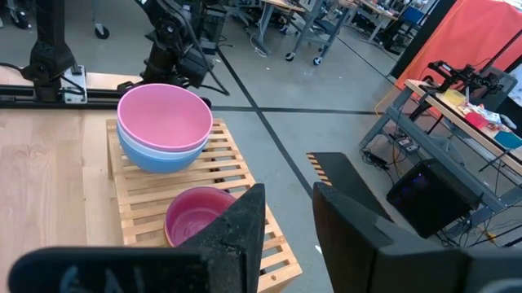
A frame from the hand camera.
In the eye-in-hand camera, the up/down gap between the gripper's aim and the red bowl @ (201, 203) is 17.1 centimetres down.
The blue bowl @ (155, 165) is located 35.4 centimetres from the end effector's fingertips.
Measured along the approach axis, the fingertips are short of the red bowl @ (201, 203) by 26.2 centimetres.
The sideways correction needed to align the end effector with the red bowl @ (201, 203) is 10.5 centimetres to the left.
